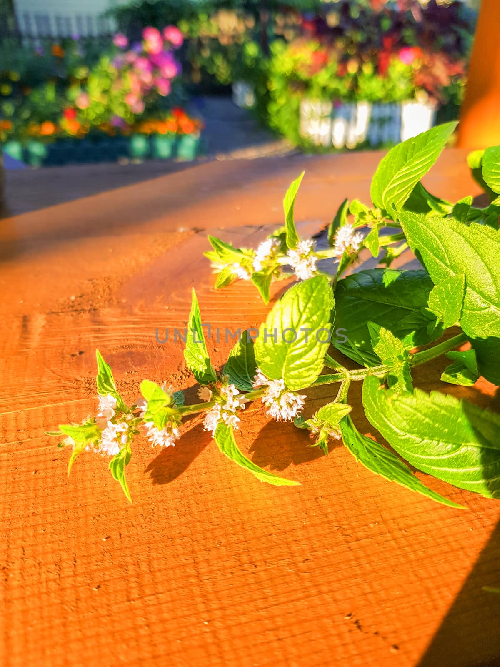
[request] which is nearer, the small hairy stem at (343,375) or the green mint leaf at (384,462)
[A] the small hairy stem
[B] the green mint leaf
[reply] B
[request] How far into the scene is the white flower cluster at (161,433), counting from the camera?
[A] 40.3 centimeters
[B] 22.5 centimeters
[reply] B
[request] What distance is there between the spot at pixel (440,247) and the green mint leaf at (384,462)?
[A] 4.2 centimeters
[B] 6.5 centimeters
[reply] B
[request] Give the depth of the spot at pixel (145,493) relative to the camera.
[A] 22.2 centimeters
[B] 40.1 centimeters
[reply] A
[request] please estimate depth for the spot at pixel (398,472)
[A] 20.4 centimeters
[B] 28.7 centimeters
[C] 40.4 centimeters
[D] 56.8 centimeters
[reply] A
